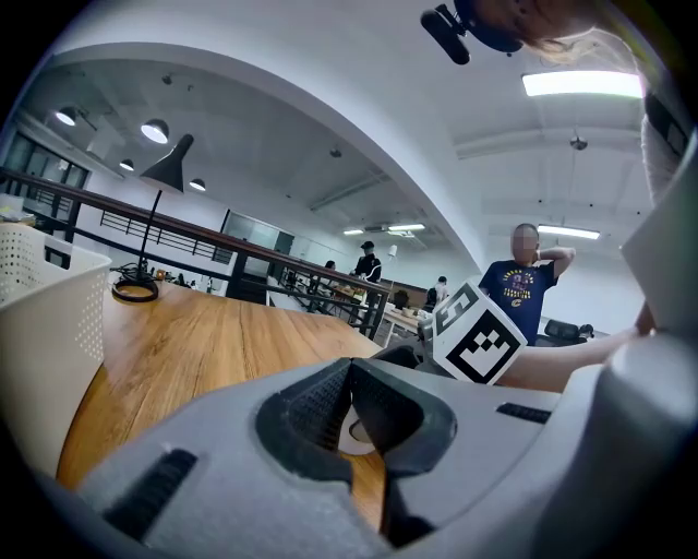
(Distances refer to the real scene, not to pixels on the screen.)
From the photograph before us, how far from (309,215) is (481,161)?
5343 millimetres

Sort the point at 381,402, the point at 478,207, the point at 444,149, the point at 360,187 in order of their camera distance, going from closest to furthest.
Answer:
the point at 381,402
the point at 444,149
the point at 478,207
the point at 360,187

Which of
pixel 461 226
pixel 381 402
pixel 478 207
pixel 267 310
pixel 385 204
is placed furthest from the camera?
pixel 385 204

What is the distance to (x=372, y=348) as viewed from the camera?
559 mm

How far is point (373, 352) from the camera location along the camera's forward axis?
1.734ft

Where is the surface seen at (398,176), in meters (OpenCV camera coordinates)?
(0.514, -1.046, 1.485)

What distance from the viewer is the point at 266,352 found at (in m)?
0.33

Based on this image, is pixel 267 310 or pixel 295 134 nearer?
pixel 267 310

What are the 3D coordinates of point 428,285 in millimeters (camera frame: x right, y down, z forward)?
(2381, 216, 4617)

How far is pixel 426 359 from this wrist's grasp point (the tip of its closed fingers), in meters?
0.10

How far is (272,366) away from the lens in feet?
0.94

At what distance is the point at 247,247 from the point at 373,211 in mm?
4790

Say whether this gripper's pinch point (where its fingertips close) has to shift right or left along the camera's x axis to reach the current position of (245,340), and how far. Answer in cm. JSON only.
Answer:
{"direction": "left", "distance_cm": 25.1}

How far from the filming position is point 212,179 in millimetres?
3824

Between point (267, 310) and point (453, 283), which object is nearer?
point (267, 310)

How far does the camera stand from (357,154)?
2.84 metres

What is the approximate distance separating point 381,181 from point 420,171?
2086 mm

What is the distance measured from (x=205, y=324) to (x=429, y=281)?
202.10 inches

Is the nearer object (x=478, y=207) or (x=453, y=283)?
(x=478, y=207)

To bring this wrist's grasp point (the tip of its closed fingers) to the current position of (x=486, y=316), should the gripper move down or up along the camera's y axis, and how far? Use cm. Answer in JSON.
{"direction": "up", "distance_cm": 2.4}

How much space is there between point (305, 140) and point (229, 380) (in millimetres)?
3917

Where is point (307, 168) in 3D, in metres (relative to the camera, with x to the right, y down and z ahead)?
(-1.060, -2.814, 3.684)

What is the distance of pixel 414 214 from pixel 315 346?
4780 mm

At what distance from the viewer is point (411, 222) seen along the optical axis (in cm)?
464.8

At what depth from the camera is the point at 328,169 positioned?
11.714 ft

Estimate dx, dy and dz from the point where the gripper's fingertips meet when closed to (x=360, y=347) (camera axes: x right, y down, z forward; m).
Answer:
(0.033, 0.186, 0.427)

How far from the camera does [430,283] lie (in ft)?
15.09
